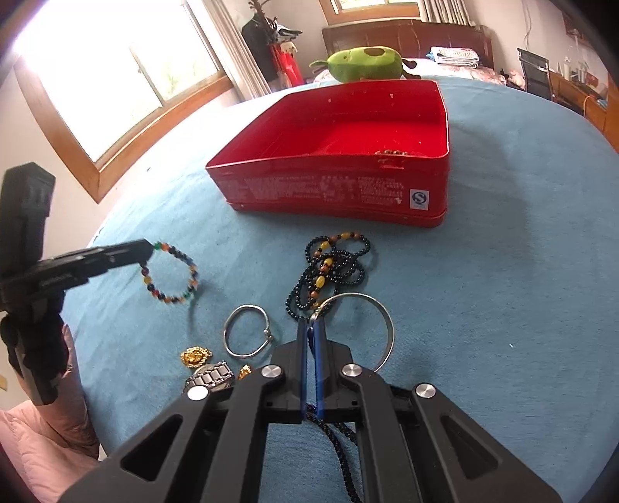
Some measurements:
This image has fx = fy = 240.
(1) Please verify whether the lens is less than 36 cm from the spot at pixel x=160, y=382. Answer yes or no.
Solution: yes
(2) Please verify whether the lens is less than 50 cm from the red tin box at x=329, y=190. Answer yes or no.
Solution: yes
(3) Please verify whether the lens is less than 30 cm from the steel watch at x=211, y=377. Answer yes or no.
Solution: yes
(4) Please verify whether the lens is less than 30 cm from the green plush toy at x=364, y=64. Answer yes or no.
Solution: no
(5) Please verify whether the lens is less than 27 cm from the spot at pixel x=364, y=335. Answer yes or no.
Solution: yes
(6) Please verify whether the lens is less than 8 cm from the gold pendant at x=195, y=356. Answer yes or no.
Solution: no
